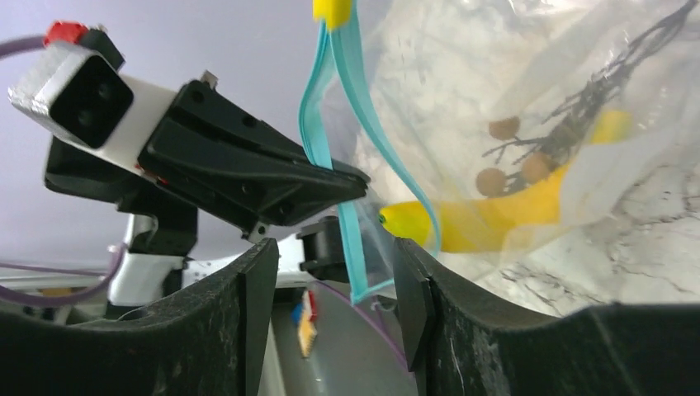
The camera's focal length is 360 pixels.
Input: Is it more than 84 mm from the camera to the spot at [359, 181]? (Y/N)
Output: Y.
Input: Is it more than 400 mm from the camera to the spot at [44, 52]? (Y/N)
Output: N.
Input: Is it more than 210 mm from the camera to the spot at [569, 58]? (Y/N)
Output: Y.
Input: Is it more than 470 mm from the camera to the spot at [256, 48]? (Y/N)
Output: Y.
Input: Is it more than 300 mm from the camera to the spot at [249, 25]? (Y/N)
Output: Y.
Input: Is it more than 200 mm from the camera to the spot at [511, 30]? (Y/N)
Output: Y.
